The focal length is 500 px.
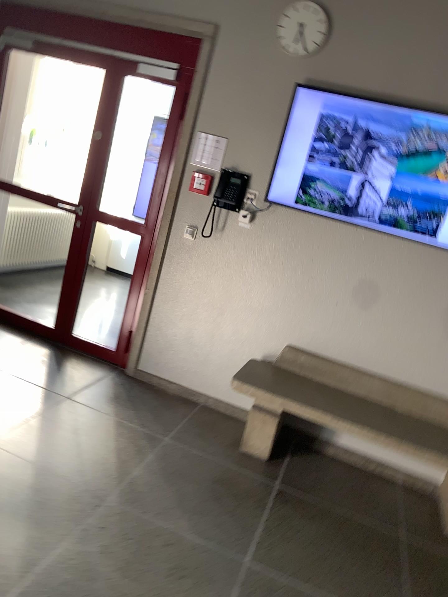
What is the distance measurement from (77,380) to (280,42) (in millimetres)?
2549

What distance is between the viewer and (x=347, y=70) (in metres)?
3.01

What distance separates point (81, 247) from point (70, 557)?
230 centimetres

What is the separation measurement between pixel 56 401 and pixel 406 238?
7.63 ft

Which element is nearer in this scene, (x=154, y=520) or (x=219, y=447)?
(x=154, y=520)

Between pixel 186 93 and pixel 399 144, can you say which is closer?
pixel 399 144

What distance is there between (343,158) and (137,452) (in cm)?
208

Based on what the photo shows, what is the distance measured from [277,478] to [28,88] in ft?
12.6

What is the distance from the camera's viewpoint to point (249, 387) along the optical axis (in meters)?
2.94

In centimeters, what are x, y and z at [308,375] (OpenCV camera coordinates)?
(54, 51, 325)

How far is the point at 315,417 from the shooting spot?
2.79 meters

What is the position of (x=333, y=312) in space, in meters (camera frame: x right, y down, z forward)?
(0.70, 0.10, 3.22)

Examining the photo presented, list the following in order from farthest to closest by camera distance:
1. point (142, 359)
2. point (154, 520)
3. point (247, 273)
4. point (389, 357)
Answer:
point (142, 359) → point (247, 273) → point (389, 357) → point (154, 520)

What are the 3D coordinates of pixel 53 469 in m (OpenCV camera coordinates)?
(-0.83, 0.83, 2.41)

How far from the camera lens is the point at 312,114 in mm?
3033

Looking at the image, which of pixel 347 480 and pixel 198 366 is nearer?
pixel 347 480

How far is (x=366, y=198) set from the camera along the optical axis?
9.83 ft

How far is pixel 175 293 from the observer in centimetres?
353

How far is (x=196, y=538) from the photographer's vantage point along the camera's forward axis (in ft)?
7.24

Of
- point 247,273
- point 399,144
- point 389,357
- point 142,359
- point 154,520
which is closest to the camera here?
point 154,520

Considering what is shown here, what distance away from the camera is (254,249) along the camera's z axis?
10.9 feet

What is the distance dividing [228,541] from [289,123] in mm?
2376

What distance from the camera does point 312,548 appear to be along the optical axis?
2365 millimetres
